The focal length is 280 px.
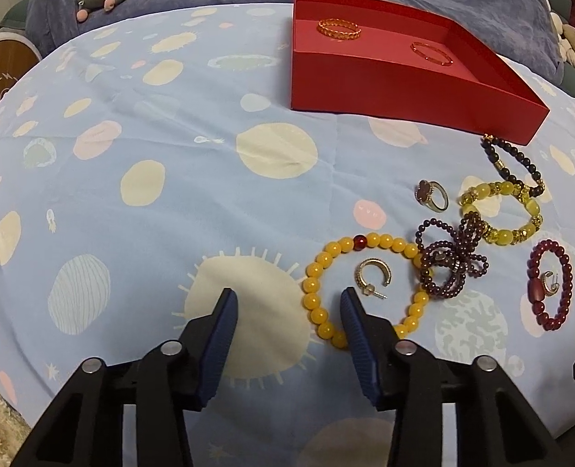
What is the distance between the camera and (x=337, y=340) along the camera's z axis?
0.116m

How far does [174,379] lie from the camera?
0.226ft

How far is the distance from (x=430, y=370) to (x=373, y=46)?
0.343 meters

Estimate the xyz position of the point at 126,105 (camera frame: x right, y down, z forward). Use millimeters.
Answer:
(-144, -113, 203)

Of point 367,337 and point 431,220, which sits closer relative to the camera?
point 367,337

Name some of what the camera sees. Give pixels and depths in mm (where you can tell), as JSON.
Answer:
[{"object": "round amber-yellow bead bracelet", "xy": [383, 239]}, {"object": "gold hoop earring", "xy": [372, 278]}, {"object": "red cardboard tray", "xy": [402, 95], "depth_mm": 175}, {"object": "tangled garnet bead strand", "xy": [451, 265]}, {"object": "spotted blue bedsheet", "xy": [126, 143], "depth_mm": 178}]

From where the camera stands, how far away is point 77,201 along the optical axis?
0.151m

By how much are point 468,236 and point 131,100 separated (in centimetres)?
28.1

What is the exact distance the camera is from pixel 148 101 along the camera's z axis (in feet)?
0.671

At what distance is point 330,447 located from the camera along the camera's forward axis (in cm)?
9.3

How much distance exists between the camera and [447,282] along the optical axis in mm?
129

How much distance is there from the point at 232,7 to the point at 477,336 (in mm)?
532

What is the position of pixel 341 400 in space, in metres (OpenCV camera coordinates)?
(0.023, 0.072, 0.104)

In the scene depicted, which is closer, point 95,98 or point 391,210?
point 391,210

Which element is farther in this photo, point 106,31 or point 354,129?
point 106,31

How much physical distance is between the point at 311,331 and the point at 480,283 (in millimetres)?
101

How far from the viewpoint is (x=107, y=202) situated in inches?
5.96

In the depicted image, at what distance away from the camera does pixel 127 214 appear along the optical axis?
0.485 feet
